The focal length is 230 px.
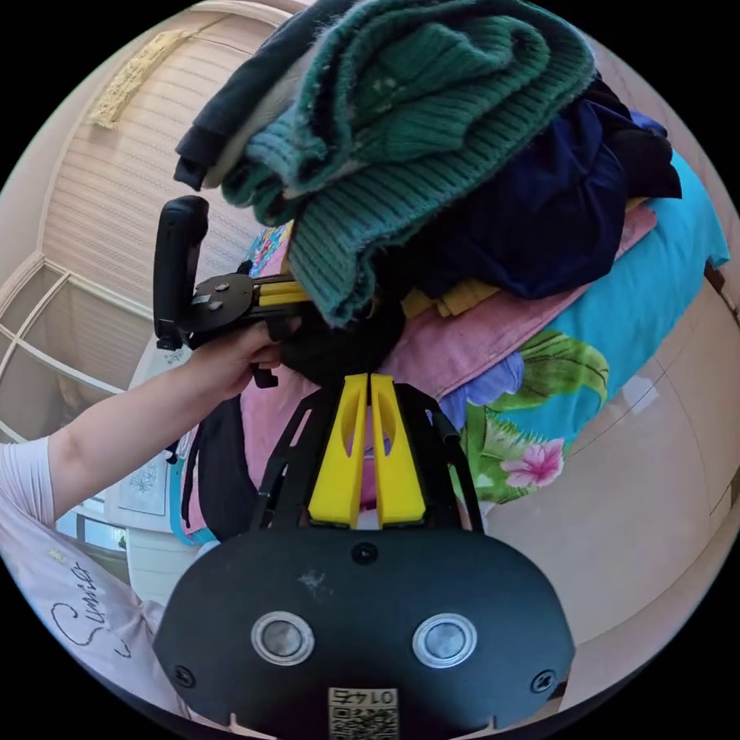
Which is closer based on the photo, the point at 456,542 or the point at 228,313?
the point at 456,542

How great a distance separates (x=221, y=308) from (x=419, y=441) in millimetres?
148

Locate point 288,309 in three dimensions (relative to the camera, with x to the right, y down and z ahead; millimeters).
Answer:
(-54, -40, 140)

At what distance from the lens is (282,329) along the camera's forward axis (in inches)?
5.74

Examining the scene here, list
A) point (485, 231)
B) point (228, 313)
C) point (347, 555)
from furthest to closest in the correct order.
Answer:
point (228, 313) → point (485, 231) → point (347, 555)

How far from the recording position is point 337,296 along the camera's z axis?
0.12m

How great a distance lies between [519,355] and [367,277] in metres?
0.10

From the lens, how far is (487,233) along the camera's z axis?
98 mm

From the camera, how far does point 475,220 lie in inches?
3.76

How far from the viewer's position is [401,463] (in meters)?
0.07

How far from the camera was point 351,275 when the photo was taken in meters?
0.11

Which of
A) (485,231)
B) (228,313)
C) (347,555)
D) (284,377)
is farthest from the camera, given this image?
(284,377)

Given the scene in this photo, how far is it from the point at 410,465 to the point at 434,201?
11.0 cm

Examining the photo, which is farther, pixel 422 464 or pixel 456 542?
pixel 422 464

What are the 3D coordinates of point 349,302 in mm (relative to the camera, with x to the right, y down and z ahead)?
(-11, -37, 120)

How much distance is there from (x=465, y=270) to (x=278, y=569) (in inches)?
6.04

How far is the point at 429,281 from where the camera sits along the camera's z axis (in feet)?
0.43

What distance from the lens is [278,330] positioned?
0.476 feet

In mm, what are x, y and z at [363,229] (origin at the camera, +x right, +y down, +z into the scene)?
(-3, -65, 94)

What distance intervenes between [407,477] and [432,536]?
23mm

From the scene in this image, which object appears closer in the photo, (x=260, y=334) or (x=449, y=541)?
(x=449, y=541)

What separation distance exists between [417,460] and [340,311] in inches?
3.46

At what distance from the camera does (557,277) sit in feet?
0.31
